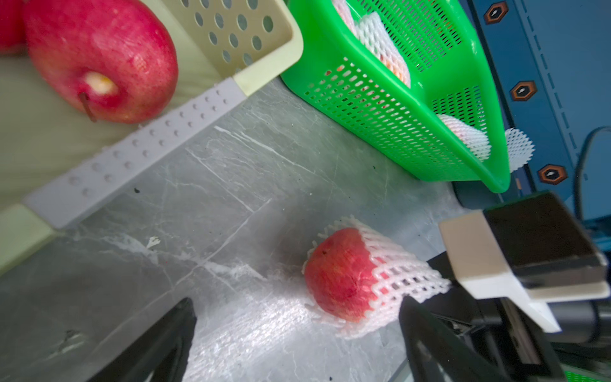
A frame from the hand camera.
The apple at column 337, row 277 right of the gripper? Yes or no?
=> yes
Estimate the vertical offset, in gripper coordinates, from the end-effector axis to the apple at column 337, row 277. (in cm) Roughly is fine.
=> 2 down
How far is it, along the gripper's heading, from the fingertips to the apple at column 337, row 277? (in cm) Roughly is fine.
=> 4
